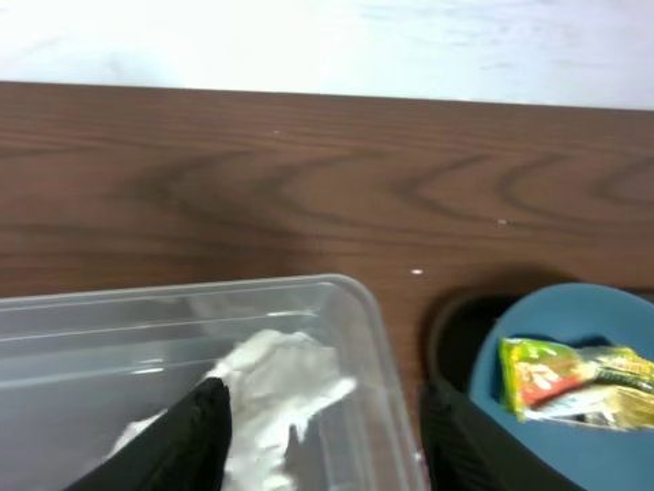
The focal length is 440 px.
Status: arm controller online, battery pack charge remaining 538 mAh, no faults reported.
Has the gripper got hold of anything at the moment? Nothing that can be seen.
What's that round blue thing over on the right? It looks like a blue plate or shallow bowl.
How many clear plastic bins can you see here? Just one.
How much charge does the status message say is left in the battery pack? The battery pack has 538 mAh of charge remaining.
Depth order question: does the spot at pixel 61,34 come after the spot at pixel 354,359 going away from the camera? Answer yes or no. Yes.
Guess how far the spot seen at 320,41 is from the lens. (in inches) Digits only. 14
